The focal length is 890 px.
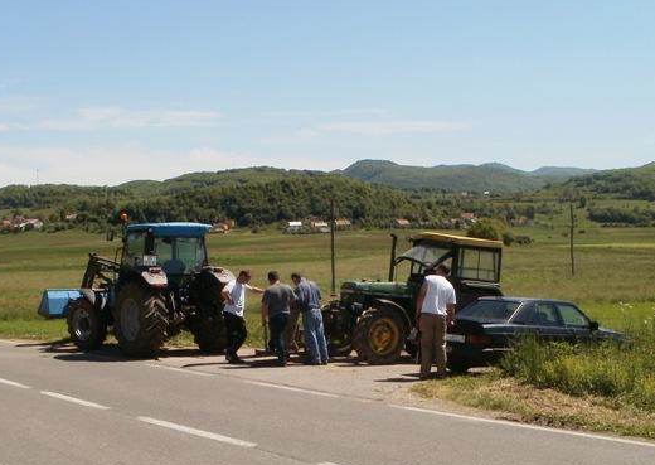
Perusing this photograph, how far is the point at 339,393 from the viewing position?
12.4 metres

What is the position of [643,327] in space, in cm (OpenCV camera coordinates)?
(562, 168, 1600)

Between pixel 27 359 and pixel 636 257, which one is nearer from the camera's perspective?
pixel 27 359

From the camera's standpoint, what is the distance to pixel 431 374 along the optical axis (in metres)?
14.0

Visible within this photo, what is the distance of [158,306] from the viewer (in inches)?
667

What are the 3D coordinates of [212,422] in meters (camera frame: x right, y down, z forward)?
(-1.29, 2.13, 9.97)

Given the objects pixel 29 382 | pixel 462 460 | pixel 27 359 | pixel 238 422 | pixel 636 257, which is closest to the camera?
pixel 462 460

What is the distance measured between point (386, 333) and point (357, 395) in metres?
4.12

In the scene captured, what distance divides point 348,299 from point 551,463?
32.2 feet

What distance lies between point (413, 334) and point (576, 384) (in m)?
4.98

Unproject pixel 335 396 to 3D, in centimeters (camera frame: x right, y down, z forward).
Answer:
(11, 222, 1211)

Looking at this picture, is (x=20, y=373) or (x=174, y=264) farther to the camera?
(x=174, y=264)

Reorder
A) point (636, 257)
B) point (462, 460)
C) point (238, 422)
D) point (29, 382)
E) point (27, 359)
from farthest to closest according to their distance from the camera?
point (636, 257) > point (27, 359) > point (29, 382) > point (238, 422) > point (462, 460)

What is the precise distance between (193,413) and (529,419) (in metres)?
3.92

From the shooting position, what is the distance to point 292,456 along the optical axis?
8.19 m

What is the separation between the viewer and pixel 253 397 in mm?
11930

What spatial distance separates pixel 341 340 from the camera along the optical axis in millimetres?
17643

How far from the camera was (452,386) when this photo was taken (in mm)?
12489

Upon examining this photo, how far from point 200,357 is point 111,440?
348 inches

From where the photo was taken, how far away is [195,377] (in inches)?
561

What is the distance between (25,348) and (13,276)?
54.7m

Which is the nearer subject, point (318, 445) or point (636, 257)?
point (318, 445)

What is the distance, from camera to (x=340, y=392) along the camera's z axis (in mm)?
12475
